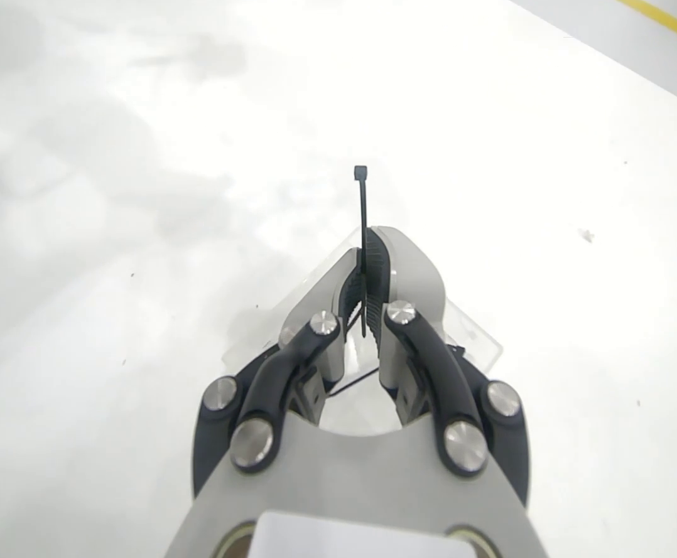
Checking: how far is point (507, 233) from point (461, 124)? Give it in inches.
3.8
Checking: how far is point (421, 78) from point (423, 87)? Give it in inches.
0.4
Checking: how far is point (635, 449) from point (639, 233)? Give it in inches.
5.5
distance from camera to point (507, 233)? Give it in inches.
7.2
